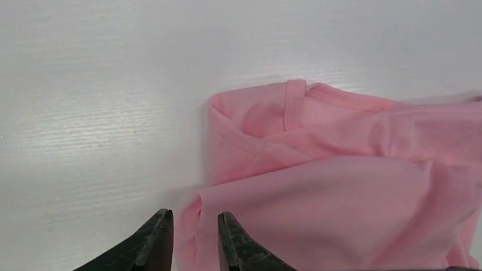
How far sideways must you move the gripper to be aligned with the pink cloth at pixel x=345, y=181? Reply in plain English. Measured sideways from the fingers, the position of the pink cloth at pixel x=345, y=181 is 4.2 inches to the right.
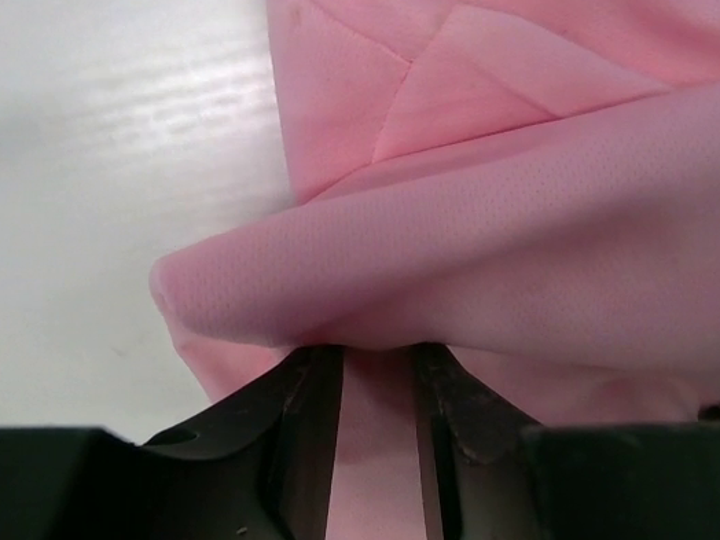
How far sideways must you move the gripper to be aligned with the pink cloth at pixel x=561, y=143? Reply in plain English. Measured sideways from the fingers, the position of the pink cloth at pixel x=561, y=143 is 1.7 inches to the right.
